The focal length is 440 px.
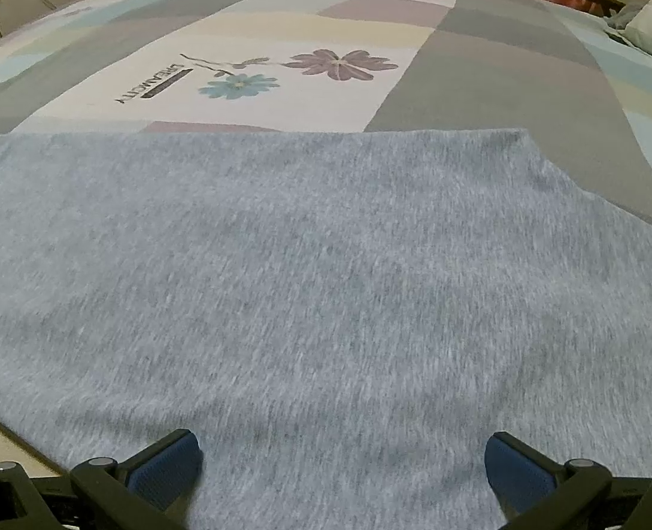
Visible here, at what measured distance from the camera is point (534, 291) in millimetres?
192

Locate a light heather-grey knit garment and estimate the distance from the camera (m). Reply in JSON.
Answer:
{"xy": [347, 293], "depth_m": 0.191}

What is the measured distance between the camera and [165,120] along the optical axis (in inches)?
13.44

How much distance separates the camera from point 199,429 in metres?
0.146

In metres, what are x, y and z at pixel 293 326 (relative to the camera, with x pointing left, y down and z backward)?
(0.013, 0.025, -0.179)

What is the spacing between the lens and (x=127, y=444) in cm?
14.0

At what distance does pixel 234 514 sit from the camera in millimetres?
123

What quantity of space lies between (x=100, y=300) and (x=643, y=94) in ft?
2.155

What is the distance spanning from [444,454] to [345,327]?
6.4 cm

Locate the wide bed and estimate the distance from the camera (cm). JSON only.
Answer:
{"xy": [478, 35], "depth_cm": 55.2}

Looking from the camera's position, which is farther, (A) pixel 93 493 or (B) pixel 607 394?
(B) pixel 607 394

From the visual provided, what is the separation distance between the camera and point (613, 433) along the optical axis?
0.138m

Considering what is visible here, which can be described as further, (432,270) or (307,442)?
(432,270)

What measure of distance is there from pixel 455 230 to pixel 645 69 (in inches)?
28.54

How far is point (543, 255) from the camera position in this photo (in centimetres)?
21.0

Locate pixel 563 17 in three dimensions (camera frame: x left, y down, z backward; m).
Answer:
(-0.568, -0.643, -0.877)

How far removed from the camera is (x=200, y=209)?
0.236 metres

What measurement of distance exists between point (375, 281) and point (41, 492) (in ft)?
0.509
